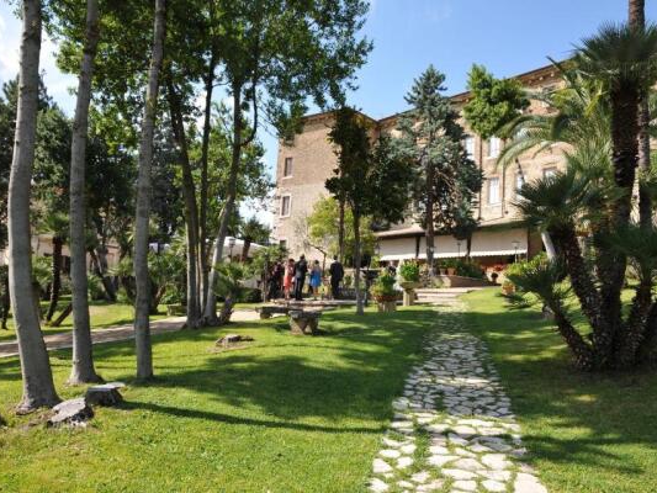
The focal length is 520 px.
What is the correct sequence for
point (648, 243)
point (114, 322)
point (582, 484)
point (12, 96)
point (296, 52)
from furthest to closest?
1. point (12, 96)
2. point (114, 322)
3. point (296, 52)
4. point (648, 243)
5. point (582, 484)

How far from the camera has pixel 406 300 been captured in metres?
18.1

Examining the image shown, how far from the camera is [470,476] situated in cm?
424

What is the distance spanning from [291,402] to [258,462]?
5.79 feet

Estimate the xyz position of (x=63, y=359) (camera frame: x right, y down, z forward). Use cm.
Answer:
(-505, 215, 980)

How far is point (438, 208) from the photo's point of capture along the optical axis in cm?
3142

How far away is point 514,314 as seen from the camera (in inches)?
566

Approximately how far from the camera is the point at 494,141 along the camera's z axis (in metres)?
35.7

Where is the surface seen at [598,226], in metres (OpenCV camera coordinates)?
(3.91, -0.29, 7.52)

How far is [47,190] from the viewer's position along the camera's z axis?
26.6 meters

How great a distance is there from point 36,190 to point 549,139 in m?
25.2

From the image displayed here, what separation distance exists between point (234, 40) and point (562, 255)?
934 cm

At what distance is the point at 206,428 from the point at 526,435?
3208 mm

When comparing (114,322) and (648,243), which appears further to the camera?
(114,322)

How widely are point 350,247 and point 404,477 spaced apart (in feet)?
100

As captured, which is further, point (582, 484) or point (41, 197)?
point (41, 197)

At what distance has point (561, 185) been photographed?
675cm

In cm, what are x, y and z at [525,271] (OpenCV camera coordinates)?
(281, 36, 739)

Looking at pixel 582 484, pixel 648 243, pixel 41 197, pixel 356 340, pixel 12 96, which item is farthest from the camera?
pixel 12 96

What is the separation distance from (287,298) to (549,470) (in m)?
15.1

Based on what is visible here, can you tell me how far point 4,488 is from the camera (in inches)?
149

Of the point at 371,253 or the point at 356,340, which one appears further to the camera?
the point at 371,253

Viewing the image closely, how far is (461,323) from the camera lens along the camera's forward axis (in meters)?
13.8
